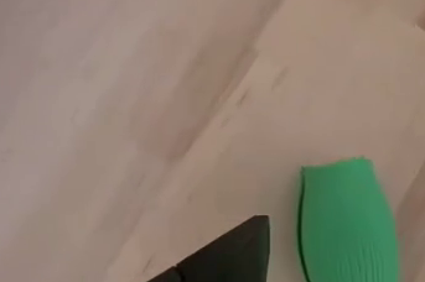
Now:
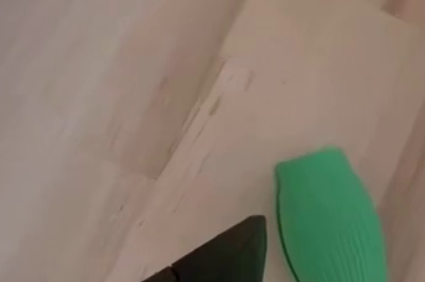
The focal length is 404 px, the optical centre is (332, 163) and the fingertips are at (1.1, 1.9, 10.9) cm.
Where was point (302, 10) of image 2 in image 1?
[340, 15]
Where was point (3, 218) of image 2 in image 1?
[10, 189]
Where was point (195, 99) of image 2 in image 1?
[224, 87]
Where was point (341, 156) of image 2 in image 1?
[368, 168]
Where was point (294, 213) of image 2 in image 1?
[315, 217]
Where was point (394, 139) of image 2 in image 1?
[414, 154]
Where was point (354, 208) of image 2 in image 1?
[378, 220]
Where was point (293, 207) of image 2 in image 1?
[315, 211]
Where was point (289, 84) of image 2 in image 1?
[318, 87]
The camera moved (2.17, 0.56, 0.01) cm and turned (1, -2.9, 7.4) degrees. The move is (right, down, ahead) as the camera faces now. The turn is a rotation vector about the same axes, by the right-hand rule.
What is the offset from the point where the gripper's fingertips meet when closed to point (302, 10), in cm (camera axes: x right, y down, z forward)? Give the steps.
In image 1: (340, 15)
Lens distortion: small
Corrected for the turn = (340, 15) rotated by (-1, 2.9, -7.4) degrees = (342, 22)
Parallax in x = 342 - 302 = 40 px
Pixels from centre = 342 - 332 = 10 px
Depth = (focal length · move right - pixels from centre · move ahead) / parallax = (404 · 2.17 - 10 · 0.01) / 40 = (876.68 - 0.1) / 40 = 876.58 / 40 = 21.9 cm
Right of the camera = (x - centre x) · depth / focal length = (302 - 332) · 21.9 / 404 = -1.6 cm
Down from the camera = (y - centre y) · depth / focal length = (10 - 163) · 21.9 / 404 = -8.3 cm
From the fingertips = (right, down, depth) - fingertips = (-1.6, -8.3, 21.9) - (1.1, 1.9, 10.9) = (-2.7, -10.2, 11.0) cm
Between the fingers? no
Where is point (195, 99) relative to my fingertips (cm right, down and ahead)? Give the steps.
In image 1: (224, 87)
Lens distortion: small
Corrected for the turn = (224, 87) rotated by (-1, 2.9, -7.4) degrees = (238, 108)
Parallax in x = 238 - 195 = 43 px
Pixels from centre = 238 - 332 = -94 px
Depth = (focal length · move right - pixels from centre · move ahead) / parallax = (404 · 2.17 - (-94) · 0.01) / 43 = (876.68 - (-0.94)) / 43 = 877.62 / 43 = 20.4 cm
Right of the camera = (x - centre x) · depth / focal length = (195 - 332) · 20.4 / 404 = -6.9 cm
Down from the camera = (y - centre y) · depth / focal length = (99 - 163) · 20.4 / 404 = -3.2 cm
From the fingertips = (right, down, depth) - fingertips = (-6.9, -3.2, 20.4) - (1.1, 1.9, 10.9) = (-8.0, -5.1, 9.5) cm
Between the fingers? no
